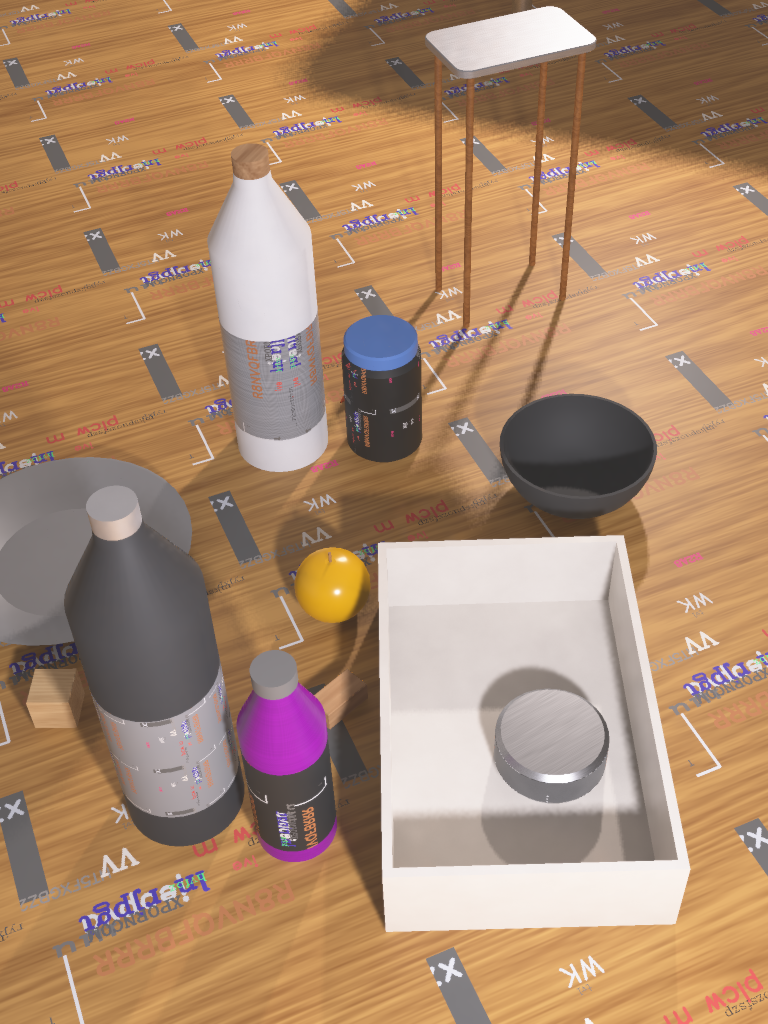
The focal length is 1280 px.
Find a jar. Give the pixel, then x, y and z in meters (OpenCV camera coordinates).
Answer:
(382, 388), at (-0.001, -0.111, 1.151)

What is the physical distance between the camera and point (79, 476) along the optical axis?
3.932 ft

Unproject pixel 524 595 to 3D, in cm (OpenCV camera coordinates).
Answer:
(11.9, 7.1, 108.4)

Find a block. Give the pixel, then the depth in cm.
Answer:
(342, 697), 100.6 cm

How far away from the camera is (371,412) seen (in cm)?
117.3

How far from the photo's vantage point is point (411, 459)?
122.5 centimetres

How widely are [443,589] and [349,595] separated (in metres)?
0.083

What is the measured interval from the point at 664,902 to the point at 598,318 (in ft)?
2.276

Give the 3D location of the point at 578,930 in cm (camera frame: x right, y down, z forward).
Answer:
(13.4, 28.9, 88.4)

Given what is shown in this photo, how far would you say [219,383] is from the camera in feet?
4.313

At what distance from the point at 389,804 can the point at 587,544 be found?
0.951ft

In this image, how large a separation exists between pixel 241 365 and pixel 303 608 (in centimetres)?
22.9

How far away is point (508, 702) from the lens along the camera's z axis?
1018 mm

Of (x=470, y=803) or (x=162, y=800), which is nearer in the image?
(x=162, y=800)

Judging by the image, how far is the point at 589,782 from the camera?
0.942 metres

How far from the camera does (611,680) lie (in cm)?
103.0

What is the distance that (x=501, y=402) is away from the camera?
4.199 ft

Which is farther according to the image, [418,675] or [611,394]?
[611,394]
